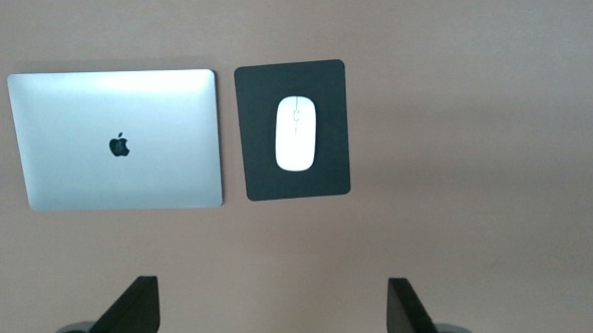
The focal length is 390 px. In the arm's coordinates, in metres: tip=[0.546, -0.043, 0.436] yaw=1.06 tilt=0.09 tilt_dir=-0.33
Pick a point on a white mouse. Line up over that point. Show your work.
White mouse: pixel (295, 143)
Spot straight below the gripper: (285, 143)
Offset right in the picture ≈ 0.015 m
Offset up in the picture ≈ 0.000 m
Picture right, in the arm's axes = (cos(yaw), sin(yaw)) = (cos(1.06), sin(1.06)) = (0.489, 0.872)
Picture up, in the arm's axes = (-sin(yaw), cos(yaw)) = (-0.872, 0.489)
Move = offset right × picture right + offset up × picture up = 0.015 × (0.489, 0.872) + 0.000 × (-0.872, 0.489) = (0.007, 0.013) m
Goal = tip + move = (0.546, -0.043) + (0.007, 0.013) = (0.553, -0.030) m
Distance to move = √(0.007² + 0.013²) = 0.015 m
Lined up before the move (within 0.02 m)? 0.015 < 0.02, so yes
